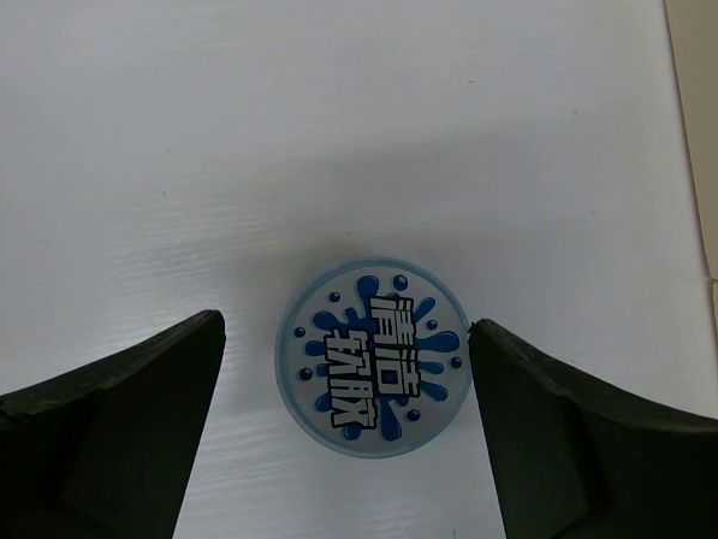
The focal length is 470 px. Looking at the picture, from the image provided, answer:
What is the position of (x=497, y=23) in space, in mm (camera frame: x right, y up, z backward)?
(66, 116, -222)

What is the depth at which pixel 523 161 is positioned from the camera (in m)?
0.223

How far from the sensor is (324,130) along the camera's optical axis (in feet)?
0.709

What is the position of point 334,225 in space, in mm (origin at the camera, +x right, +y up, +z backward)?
(-11, 20, -216)

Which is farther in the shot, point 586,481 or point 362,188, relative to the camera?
point 362,188

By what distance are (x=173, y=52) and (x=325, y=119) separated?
0.242 ft

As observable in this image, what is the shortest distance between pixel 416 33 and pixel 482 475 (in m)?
0.210

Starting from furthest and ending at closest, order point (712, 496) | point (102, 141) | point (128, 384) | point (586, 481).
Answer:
point (102, 141) → point (128, 384) → point (586, 481) → point (712, 496)

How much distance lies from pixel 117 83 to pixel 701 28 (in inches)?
10.34

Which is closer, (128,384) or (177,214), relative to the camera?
(128,384)

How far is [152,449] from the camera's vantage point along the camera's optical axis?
0.332 feet

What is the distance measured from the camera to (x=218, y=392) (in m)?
0.212

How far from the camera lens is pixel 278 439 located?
21.4cm

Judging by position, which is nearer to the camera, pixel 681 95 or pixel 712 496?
pixel 712 496

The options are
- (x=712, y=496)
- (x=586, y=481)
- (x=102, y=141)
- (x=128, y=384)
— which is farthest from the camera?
(x=102, y=141)

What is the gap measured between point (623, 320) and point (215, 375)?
0.191m

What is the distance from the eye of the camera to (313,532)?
0.215 metres

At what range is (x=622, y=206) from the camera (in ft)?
0.744

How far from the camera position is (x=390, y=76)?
0.716ft

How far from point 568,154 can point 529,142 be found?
0.020 m

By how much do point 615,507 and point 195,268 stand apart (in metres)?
0.187

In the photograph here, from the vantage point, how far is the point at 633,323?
0.227 m

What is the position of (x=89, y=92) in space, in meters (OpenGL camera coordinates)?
(-0.119, 0.078, -0.208)
